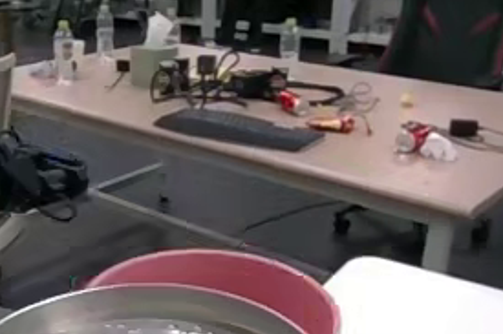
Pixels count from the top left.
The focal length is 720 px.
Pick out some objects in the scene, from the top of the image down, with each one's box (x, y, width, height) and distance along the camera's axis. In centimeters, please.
clear plastic bottle: [95, 4, 20, 56]; 288.6 cm
clear plastic bottle: [280, 16, 20, 46]; 242.0 cm
clear plastic bottle: [53, 20, 22, 64]; 243.8 cm
tissue box: [130, 46, 47, 43]; 233.0 cm
black keyboard: [155, 108, 169, 43]; 193.5 cm

